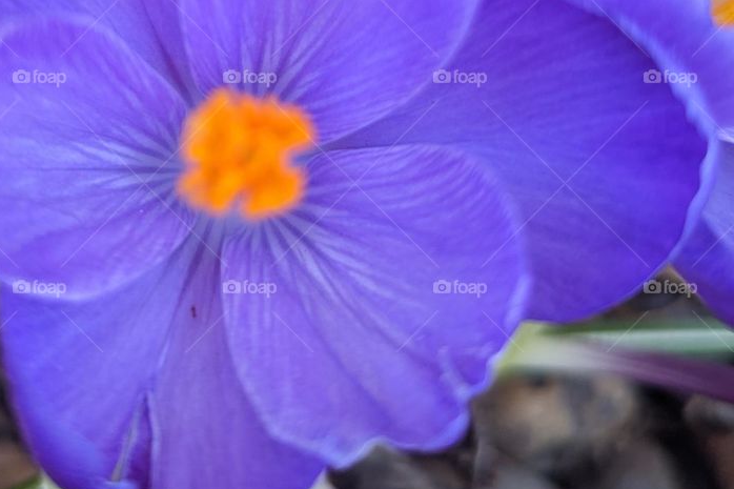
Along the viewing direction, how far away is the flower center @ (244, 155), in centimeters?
16.9

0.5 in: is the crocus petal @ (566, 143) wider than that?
yes

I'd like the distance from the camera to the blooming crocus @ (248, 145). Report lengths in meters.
0.169

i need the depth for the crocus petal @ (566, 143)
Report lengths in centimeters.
16.7

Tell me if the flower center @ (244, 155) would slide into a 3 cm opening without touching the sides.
yes

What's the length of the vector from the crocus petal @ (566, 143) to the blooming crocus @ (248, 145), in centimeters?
2.7

